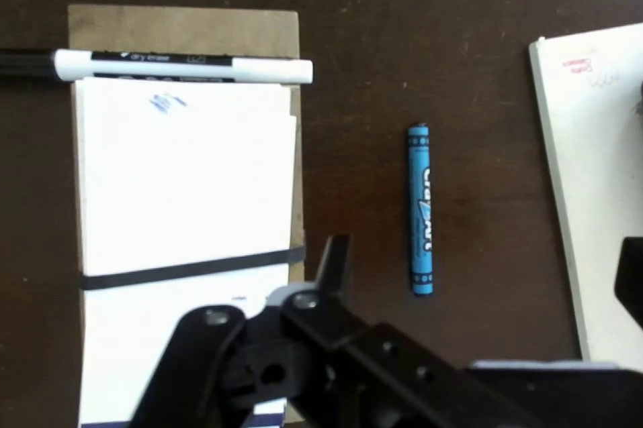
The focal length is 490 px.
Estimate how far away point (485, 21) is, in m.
0.219
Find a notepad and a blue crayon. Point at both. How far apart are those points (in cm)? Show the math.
Notepad: pixel (185, 144), depth ≈ 17.9 cm
Blue crayon: pixel (418, 133), depth ≈ 20.9 cm
Offset in the image plane ≈ 8.6 cm
Depth offset = 20.9 - 17.9 = 3.0 cm
Total distance = sqrt(offset in the image plane^2 + depth offset^2) = sqrt(8.6^2 + 3.0^2) = 9.1 cm
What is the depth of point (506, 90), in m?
0.222
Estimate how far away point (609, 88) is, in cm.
22.4
